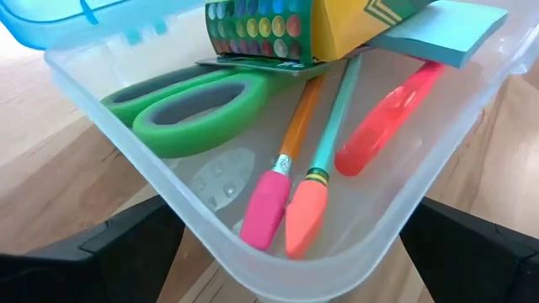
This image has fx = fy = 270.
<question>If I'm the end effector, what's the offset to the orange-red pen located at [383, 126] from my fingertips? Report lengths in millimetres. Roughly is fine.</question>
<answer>39 to the right / 26 up / 19 forward</answer>
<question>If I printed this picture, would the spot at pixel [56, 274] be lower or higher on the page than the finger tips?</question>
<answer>lower</answer>
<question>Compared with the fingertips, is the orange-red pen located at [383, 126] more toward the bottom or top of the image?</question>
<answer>top</answer>
